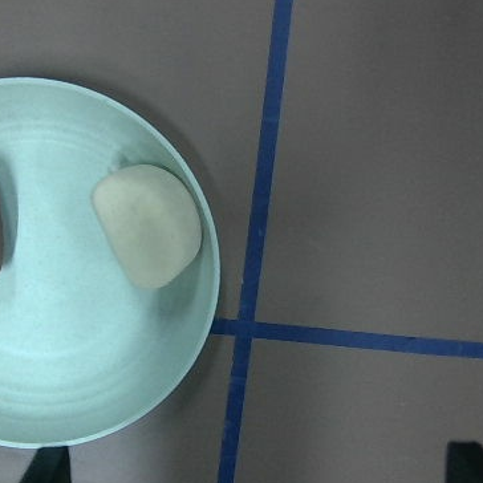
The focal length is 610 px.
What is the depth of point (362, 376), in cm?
37.1
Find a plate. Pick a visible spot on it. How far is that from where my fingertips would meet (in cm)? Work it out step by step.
Where the fingertips would meet: pixel (254, 458), depth ≈ 16.0 cm
Plate: pixel (53, 354), depth ≈ 35.7 cm
Forward = object depth − fingertip depth = 35.7 − 16.0 = 19.7 cm
Right of the fingertips ≈ -10.2 cm
Down from the fingertips ≈ 1.1 cm
Straight-line distance = √(forward² + right² + down²) = √(19.7² + (-10.2)² + 1.1²) = 22.2 cm
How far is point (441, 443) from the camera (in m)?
0.379
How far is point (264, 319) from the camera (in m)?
0.363
